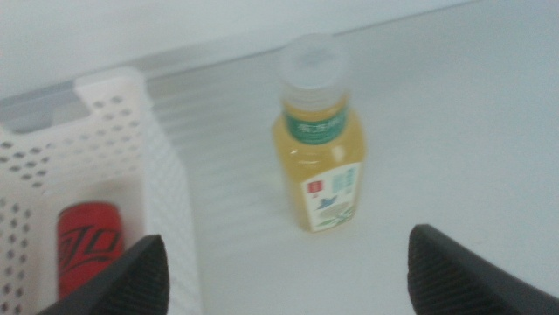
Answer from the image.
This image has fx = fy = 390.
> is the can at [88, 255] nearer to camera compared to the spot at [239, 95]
Yes
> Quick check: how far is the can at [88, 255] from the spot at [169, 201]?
78 mm
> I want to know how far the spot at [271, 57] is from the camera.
499 mm
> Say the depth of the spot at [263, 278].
368 mm
